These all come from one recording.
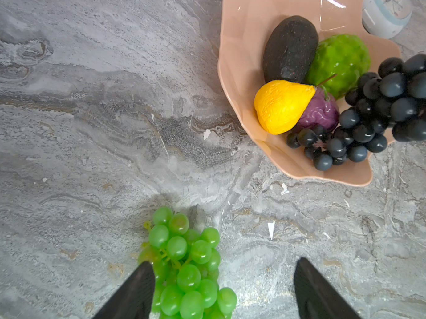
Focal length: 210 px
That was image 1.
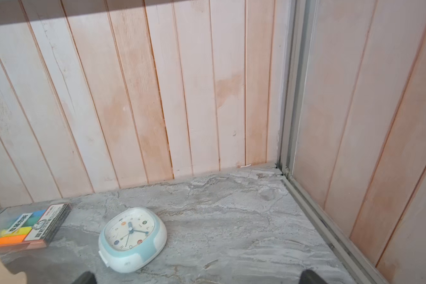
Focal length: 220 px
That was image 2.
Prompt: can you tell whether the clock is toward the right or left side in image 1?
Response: right

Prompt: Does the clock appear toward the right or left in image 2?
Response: left

